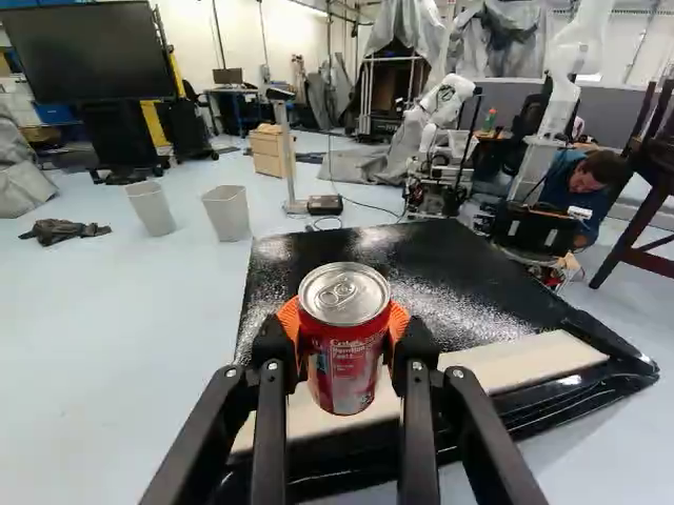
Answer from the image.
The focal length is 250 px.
Q: Find the pale strip and give the pixel.
A: x=516, y=364
Q: Depth estimate for the point at x=503, y=165, please. (in centimeters)
A: 238.9 centimeters
Q: depth from camera for the red can
(in centimeters)
A: 16.0 centimeters
